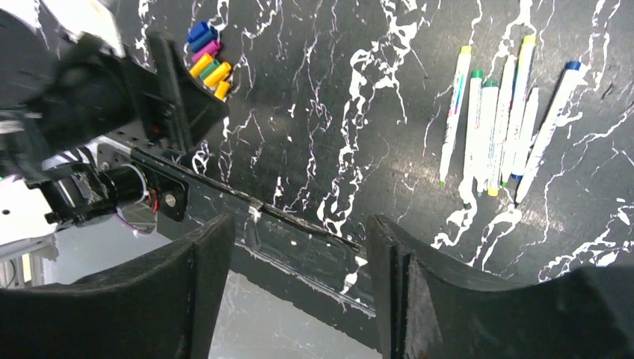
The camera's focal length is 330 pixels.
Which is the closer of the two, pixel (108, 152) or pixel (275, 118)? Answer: pixel (275, 118)
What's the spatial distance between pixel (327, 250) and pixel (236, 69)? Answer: 10.2 in
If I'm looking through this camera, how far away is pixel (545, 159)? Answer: 11.7 in
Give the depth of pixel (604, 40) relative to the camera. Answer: 10.3 in
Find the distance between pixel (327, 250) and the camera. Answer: 16.6 in
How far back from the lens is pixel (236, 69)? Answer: 16.0 in
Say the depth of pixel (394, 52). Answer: 12.9 in
